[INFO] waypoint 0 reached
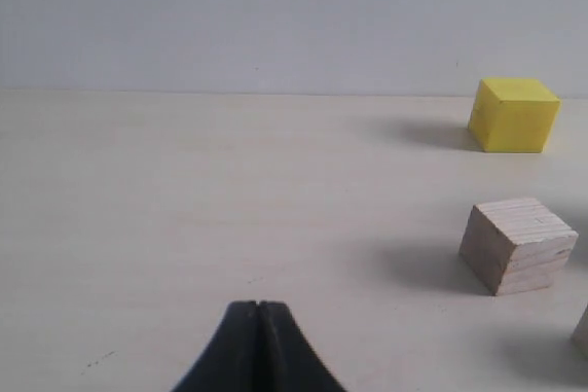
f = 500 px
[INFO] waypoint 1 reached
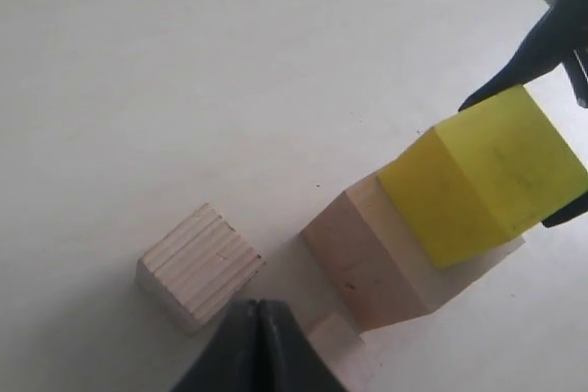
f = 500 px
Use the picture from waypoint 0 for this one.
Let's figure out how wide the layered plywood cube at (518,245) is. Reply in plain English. About 7.5 cm.
